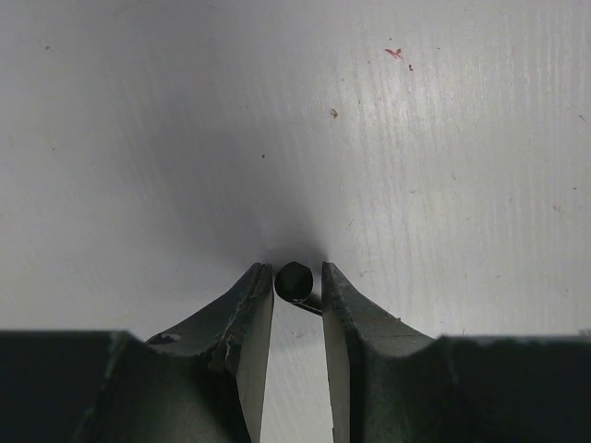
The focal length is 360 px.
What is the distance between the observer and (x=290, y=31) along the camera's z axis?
4.58 inches

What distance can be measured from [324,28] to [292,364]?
141 millimetres

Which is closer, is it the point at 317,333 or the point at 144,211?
the point at 144,211

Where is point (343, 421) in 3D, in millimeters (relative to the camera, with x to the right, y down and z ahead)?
(9, 37, 69)

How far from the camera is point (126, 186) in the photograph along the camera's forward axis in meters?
0.135

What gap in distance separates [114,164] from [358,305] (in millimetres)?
101

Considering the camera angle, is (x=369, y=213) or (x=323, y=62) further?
(x=369, y=213)

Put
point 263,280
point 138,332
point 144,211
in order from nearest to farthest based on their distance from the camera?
point 263,280
point 144,211
point 138,332

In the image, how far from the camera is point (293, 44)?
0.387 ft

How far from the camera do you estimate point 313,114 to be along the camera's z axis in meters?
0.127

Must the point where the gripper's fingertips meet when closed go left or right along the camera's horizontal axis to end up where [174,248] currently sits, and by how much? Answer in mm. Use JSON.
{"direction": "left", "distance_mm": 49}

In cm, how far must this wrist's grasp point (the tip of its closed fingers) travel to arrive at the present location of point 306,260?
0.5

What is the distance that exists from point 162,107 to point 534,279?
0.548ft

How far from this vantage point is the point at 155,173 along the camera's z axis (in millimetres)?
133

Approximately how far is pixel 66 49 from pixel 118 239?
69mm

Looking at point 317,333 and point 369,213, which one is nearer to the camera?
point 369,213

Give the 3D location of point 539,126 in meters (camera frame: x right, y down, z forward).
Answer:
(0.089, -0.036, 0.131)

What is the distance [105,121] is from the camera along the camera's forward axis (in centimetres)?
12.6

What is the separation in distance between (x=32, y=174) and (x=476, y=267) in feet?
0.588

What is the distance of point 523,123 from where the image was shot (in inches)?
5.12

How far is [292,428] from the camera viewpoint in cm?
18.9

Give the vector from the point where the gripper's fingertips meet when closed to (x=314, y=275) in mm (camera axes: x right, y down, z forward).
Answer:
(8, 3, 3)

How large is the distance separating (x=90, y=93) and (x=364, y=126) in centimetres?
9.5

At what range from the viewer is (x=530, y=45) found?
0.393 ft

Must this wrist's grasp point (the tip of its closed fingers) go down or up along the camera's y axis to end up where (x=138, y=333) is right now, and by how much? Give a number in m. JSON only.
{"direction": "down", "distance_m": 0.031}

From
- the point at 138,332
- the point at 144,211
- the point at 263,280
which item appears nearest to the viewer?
the point at 263,280

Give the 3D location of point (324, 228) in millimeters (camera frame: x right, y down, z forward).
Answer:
(11, 1, 144)
